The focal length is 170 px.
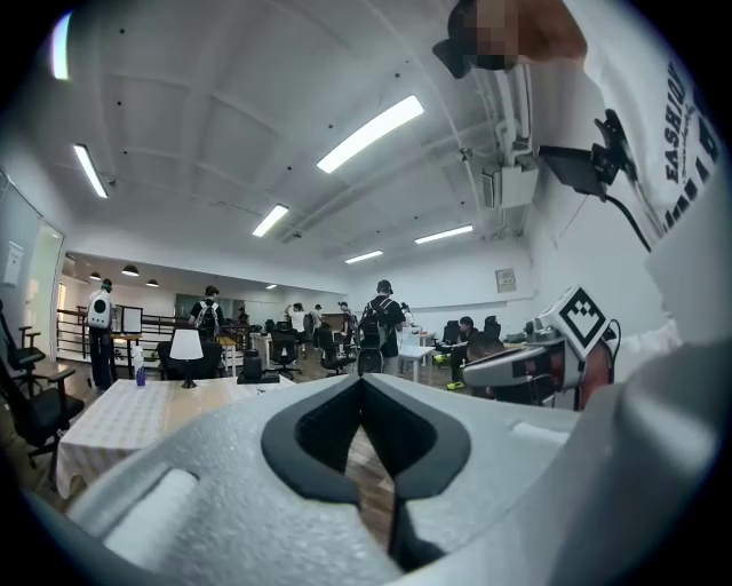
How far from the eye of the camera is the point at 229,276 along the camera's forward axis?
347.2 cm

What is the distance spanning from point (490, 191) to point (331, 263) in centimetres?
497.1

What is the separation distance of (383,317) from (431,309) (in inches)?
127.24

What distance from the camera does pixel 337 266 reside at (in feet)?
20.233

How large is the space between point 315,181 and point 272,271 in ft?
8.654

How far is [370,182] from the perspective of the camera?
278.0 centimetres

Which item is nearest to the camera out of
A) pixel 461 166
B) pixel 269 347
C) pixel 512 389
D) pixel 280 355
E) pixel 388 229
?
pixel 512 389

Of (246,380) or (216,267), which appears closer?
(246,380)

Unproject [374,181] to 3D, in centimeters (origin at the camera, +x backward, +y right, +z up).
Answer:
(-275.6, 22.1, 193.7)

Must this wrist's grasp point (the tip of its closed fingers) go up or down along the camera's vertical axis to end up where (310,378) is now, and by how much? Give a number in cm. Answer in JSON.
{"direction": "down", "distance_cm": 172.6}

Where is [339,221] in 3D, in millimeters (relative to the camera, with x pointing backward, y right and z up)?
(-3993, -553, 1682)

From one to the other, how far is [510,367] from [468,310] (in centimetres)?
485.7

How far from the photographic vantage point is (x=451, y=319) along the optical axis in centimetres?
440.8

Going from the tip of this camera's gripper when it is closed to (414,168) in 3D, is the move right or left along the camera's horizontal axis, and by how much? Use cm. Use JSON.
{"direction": "right", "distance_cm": 82.7}

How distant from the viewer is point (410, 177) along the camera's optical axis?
2.652m

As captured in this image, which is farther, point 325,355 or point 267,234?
point 267,234

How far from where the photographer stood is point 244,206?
3262 millimetres

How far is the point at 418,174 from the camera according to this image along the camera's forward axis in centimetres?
246.8

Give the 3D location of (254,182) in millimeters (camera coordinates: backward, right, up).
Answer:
(-2685, -2057, 2081)

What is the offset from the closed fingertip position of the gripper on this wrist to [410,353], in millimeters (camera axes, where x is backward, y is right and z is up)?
(-2057, 624, -765)

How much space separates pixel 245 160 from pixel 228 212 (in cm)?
168.4

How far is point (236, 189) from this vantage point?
2758mm

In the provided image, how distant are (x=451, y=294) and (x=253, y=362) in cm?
466.6

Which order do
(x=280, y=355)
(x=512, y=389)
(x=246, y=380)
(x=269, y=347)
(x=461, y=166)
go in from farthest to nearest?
(x=269, y=347)
(x=280, y=355)
(x=461, y=166)
(x=246, y=380)
(x=512, y=389)

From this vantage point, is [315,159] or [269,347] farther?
[269,347]

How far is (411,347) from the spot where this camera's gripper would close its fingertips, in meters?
2.511

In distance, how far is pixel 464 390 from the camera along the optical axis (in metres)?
2.358
